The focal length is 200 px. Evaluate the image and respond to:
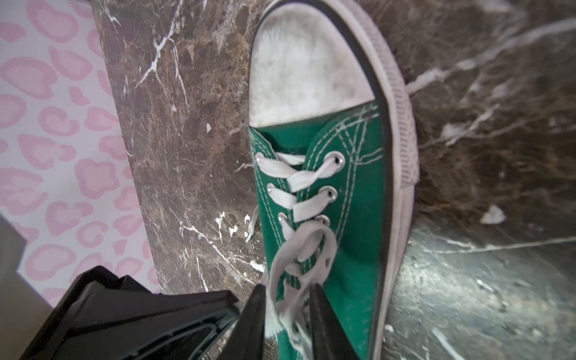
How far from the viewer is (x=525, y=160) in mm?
79

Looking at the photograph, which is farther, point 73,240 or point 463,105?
point 73,240

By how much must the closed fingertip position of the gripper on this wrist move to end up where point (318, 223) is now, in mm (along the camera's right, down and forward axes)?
(17, -30, 9)

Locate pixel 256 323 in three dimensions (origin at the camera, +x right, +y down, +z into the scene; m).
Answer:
(-0.011, 0.048, 0.073)

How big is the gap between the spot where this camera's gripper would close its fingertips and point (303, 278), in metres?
0.015

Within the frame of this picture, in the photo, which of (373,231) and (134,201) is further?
(134,201)

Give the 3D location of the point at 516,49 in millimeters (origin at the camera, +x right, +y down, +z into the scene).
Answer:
(86, -46, 75)

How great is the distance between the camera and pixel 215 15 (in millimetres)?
177

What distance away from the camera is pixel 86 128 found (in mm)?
466

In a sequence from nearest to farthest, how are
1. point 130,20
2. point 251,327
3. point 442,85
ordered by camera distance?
1. point 251,327
2. point 442,85
3. point 130,20

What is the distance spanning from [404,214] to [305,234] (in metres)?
0.047

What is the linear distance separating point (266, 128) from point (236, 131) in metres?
0.092

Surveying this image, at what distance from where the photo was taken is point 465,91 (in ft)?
0.283

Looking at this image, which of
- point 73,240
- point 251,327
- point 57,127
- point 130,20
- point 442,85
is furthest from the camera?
point 73,240

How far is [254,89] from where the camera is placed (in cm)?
10.8

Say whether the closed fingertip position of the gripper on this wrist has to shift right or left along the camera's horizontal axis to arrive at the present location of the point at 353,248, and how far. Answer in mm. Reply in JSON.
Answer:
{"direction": "right", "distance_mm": 35}

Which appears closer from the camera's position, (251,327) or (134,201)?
(251,327)

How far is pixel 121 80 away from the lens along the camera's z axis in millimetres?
377

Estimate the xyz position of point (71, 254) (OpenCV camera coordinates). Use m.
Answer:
(-0.496, 0.159, 0.462)

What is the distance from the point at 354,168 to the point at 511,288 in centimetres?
8.6

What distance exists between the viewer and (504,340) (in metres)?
0.095

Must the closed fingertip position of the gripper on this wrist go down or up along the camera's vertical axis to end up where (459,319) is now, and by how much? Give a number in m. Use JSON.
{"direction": "down", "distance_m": 0.018}

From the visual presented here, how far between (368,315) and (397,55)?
0.126m

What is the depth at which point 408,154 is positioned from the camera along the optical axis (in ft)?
0.281

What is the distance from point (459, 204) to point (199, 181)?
25.5 cm

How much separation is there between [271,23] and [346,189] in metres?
0.080

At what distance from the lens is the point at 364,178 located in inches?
3.57
